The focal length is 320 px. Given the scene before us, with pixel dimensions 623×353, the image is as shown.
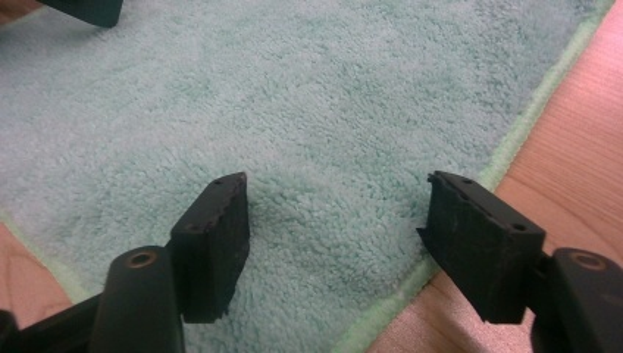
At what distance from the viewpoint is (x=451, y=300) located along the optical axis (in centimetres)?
9.6

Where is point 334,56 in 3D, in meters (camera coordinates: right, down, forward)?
(0.010, -0.052, 0.139)

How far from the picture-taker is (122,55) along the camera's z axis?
158 mm

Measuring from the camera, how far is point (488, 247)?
0.066 meters

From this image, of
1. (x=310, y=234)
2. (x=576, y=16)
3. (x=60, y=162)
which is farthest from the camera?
(x=576, y=16)

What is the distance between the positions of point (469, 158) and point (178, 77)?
12.4 centimetres

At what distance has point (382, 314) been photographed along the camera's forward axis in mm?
95

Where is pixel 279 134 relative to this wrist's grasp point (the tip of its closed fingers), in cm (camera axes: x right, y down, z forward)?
(-2.0, -2.2, 0.4)

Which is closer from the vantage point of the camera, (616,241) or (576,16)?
(616,241)

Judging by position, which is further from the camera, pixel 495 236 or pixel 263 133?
pixel 263 133

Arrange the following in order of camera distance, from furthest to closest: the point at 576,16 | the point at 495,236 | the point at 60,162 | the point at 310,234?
the point at 576,16
the point at 60,162
the point at 310,234
the point at 495,236

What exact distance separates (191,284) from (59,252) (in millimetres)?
62

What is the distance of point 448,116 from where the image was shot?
0.111 m

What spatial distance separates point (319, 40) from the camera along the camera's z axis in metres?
0.147

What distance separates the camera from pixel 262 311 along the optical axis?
0.282 ft

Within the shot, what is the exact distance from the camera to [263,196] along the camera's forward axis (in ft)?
0.333

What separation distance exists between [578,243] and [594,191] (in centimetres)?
2.2

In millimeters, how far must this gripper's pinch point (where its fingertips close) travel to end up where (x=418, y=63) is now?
64

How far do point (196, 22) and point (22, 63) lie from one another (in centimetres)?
9.1

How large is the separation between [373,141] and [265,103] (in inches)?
1.88

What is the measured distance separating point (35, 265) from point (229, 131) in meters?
0.074

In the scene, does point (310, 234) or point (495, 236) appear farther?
point (310, 234)

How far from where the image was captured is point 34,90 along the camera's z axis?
15.0 cm

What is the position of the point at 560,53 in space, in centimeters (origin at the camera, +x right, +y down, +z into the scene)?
(10.7, -5.2, 13.5)

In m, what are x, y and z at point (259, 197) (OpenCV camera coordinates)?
(-0.016, 0.007, 0.101)

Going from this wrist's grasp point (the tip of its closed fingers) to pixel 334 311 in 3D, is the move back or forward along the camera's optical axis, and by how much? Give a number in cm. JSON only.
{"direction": "back", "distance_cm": 2.7}

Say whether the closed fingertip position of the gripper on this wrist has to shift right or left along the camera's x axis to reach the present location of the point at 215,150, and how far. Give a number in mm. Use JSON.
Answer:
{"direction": "left", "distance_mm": 43}
